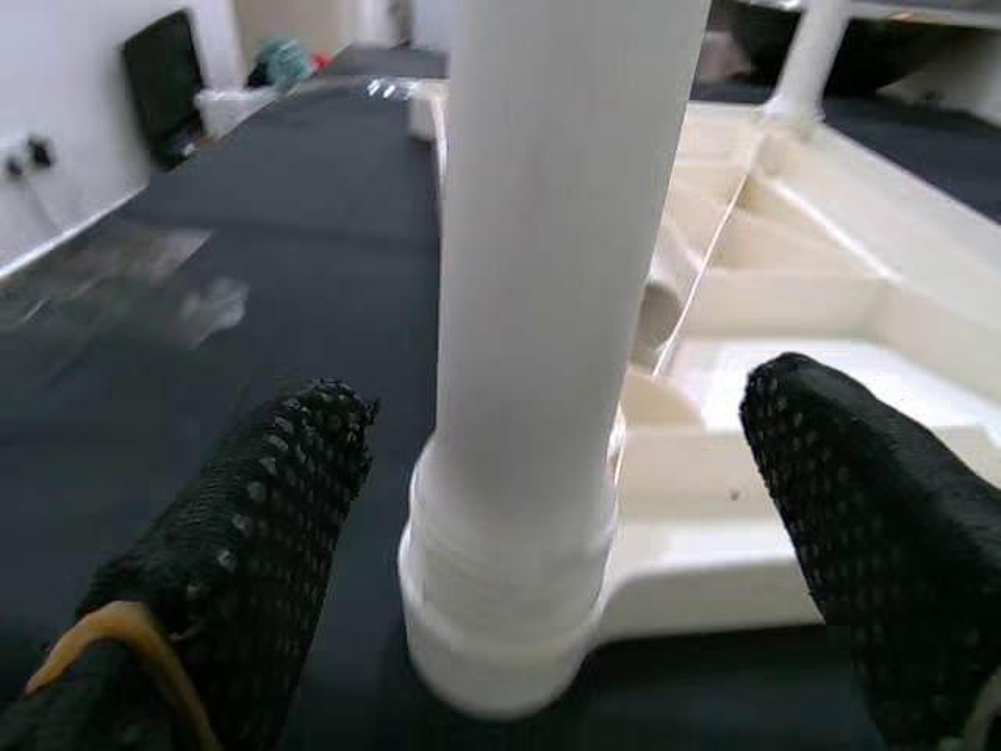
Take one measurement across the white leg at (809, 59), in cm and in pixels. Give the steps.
True size ≈ 4.0 cm
Endpoints: (788, 51), (830, 68)
Apparent size = √((830 - 788)² + (68 - 51)²) = 45 px
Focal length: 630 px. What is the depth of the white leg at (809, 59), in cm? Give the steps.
Depth = focal length · true size / apparent size = 630 · 4.0 / 45 = 56.0 cm
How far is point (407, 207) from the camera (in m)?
0.428
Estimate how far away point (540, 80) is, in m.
0.084
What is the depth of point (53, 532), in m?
0.193
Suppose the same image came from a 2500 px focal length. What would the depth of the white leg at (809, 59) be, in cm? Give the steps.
Depth = focal length · true size / apparent size = 2500 · 4.0 / 45 = 222.2 cm
